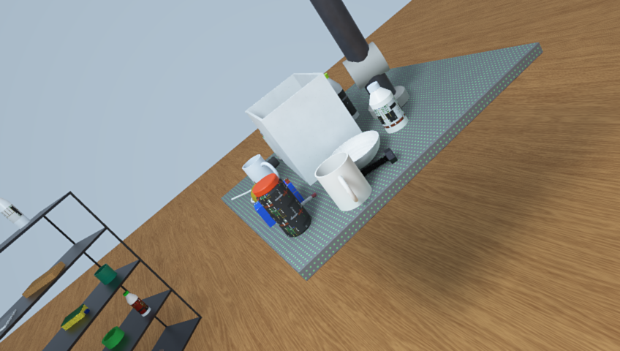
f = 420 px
lens-to-mug at [343, 181] distance - 32.5 in
distance camera to the bottle at [386, 108] - 40.9 in
sensor-to-point at [495, 248] distance - 59.3 in
distance from the bottle at [386, 108] to the mug at [343, 181] - 12.0 in
the bolt at [380, 162] distance from viewpoint - 36.9 in
